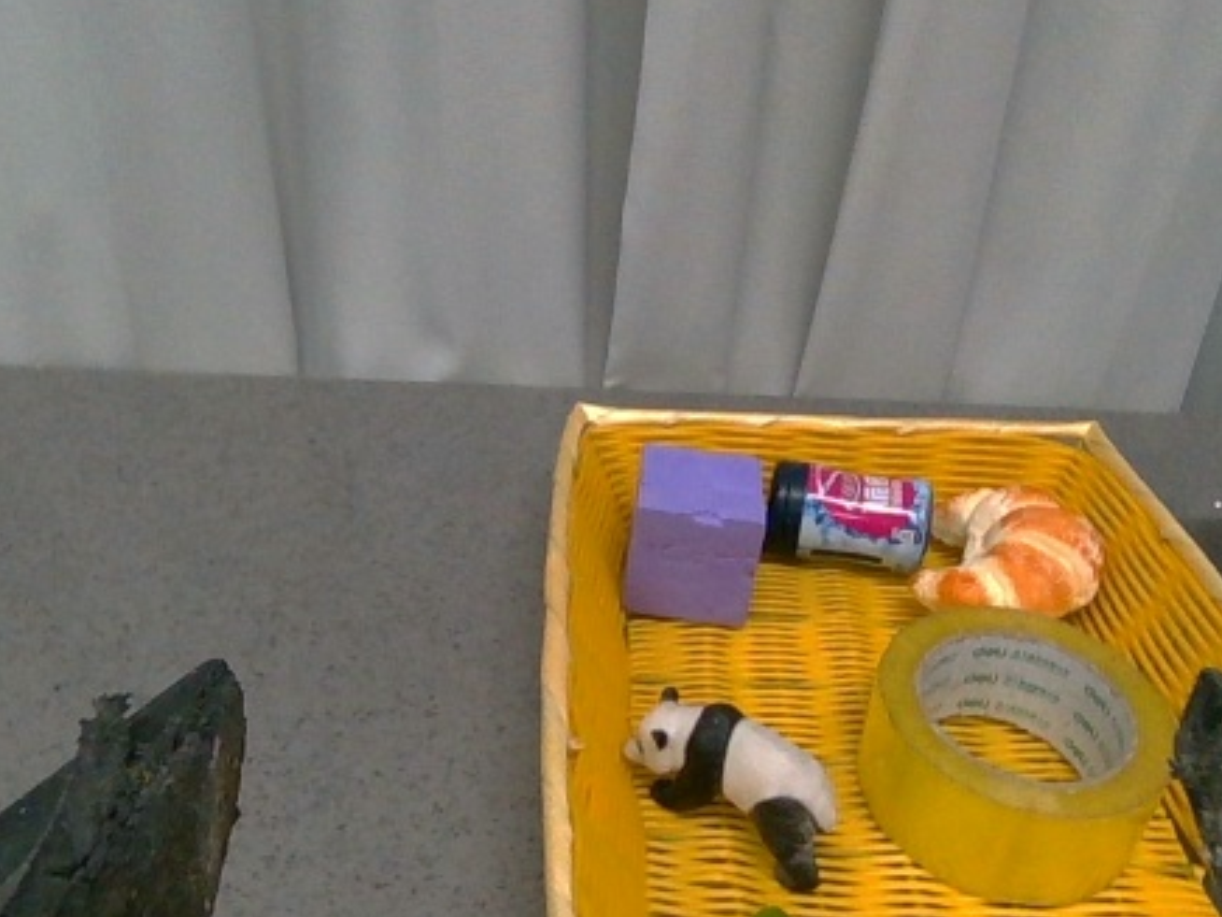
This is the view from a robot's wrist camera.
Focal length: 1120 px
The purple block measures 0.058 metres across.
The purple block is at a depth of 0.499 metres.
